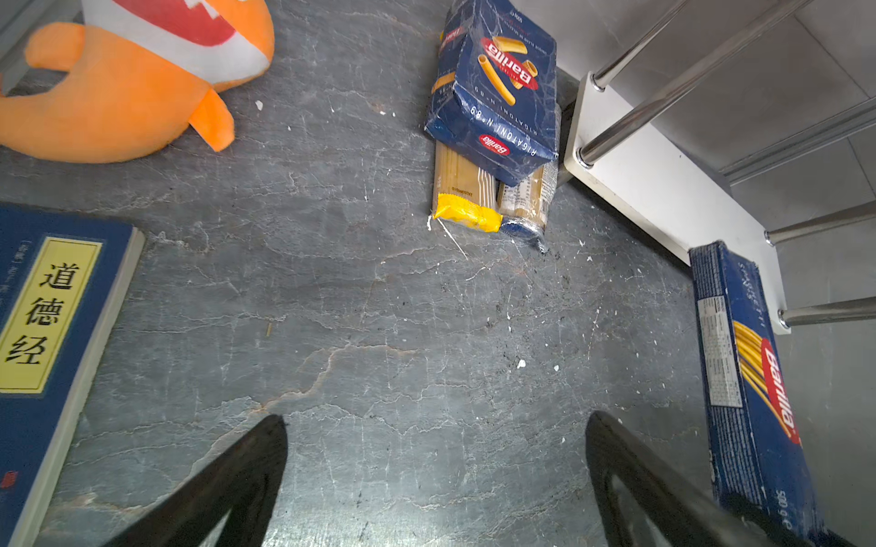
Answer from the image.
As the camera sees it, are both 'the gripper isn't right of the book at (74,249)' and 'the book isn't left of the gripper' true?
no
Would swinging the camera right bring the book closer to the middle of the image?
no
